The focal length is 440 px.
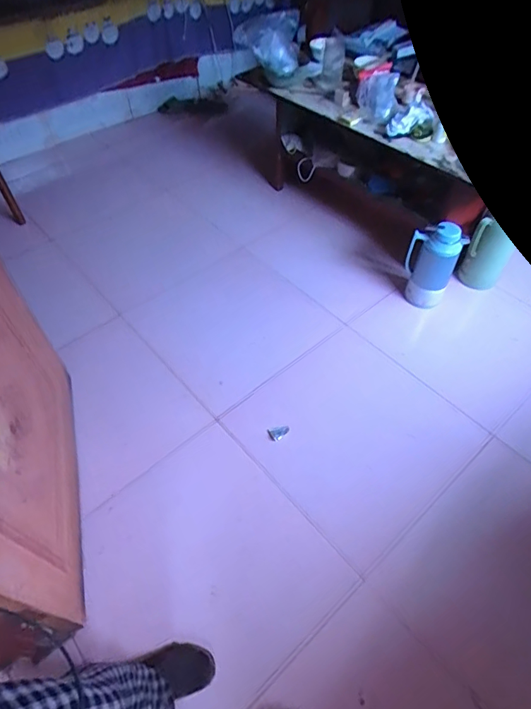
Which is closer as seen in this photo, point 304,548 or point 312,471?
point 304,548

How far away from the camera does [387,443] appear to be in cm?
134.3

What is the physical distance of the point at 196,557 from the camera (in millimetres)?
1136

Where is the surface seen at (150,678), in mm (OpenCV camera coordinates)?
(-221, 623, 842)

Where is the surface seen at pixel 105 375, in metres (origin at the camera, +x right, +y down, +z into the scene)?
(-0.542, 0.072, 1.481)

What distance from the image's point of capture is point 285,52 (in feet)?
4.999

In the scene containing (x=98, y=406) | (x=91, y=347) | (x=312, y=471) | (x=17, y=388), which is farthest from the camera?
(x=91, y=347)

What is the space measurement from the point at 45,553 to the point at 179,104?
74.16 inches

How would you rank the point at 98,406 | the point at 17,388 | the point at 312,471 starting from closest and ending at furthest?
1. the point at 17,388
2. the point at 312,471
3. the point at 98,406

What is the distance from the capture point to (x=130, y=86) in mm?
1570

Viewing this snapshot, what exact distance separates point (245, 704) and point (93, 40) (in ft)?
6.212

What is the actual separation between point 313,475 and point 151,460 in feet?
1.556

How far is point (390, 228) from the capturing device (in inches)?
66.79

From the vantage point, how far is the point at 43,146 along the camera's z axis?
2.098m

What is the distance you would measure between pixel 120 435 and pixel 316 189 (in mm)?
1222

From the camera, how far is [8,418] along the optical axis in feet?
2.880

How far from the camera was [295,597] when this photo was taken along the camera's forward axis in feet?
3.495

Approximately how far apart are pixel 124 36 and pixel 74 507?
1589 millimetres

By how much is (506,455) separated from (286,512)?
691 millimetres

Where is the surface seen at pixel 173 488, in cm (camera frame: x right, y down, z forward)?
(-26.2, 37.9, 124.0)

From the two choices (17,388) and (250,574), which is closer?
(17,388)

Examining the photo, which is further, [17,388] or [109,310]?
[109,310]

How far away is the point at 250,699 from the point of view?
93.9cm
